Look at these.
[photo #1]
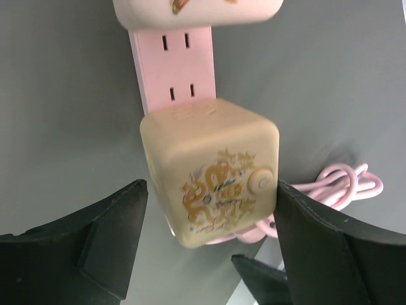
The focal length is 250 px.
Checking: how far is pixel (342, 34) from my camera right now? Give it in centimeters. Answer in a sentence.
From the lens, pixel (342, 34) is about 22.0 cm away.
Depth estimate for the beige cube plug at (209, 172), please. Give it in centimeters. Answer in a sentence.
Seen from the camera, the beige cube plug at (209, 172) lies at a depth of 10.5 cm.
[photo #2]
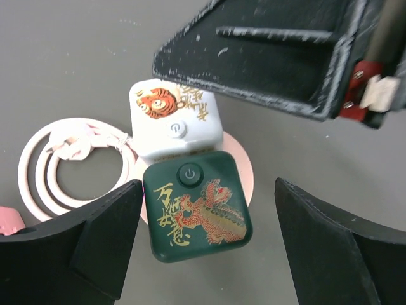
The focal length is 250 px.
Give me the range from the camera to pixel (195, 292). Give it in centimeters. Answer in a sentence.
The distance between the camera and pixel (195, 292) comes out to 20.1 cm.
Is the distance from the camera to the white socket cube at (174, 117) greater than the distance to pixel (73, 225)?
yes
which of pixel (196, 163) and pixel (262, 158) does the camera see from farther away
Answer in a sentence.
Between pixel (196, 163) and pixel (262, 158), the object deeper in the scene is pixel (262, 158).
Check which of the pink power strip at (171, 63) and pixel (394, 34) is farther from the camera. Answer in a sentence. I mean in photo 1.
Comparing how far the pink power strip at (171, 63) and pixel (394, 34) are from the camera, the farther is pixel (394, 34).
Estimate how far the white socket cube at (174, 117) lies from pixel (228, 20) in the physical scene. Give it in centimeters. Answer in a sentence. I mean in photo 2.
The 3D distance between pixel (228, 20) and the white socket cube at (174, 117) comes to 7.4 cm.
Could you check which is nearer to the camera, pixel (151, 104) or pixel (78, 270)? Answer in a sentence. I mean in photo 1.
Pixel (151, 104) and pixel (78, 270) differ in depth, and the closer of them is pixel (78, 270).
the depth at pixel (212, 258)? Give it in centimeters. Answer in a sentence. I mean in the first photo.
Seen from the camera, pixel (212, 258) lies at a depth of 25.7 cm.
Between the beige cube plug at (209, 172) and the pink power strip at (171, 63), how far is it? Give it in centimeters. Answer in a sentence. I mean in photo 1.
The pink power strip at (171, 63) and the beige cube plug at (209, 172) sit about 7.1 cm from each other.
